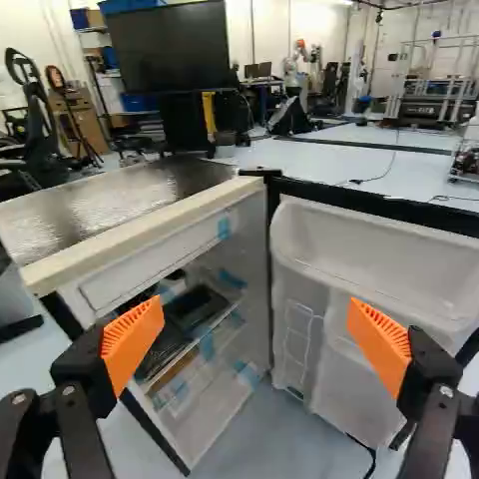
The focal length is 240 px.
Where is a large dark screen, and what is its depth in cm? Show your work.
Position in the image: (171, 51)
Edges: (116, 54), (226, 43)
Size in the image = √((226 − 116)² + (54 − 43)²) = 111 px
Actual size ≈ 155.1 cm
Depth = focal length × actual size / size in the image = 240 × 155.1 / 111 = 335.4 cm
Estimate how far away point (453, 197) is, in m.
2.27
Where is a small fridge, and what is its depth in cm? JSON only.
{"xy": [117, 205], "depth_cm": 43.2}
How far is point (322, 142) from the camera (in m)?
4.43
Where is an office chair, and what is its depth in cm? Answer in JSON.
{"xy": [13, 155], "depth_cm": 128.8}
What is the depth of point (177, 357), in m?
0.62
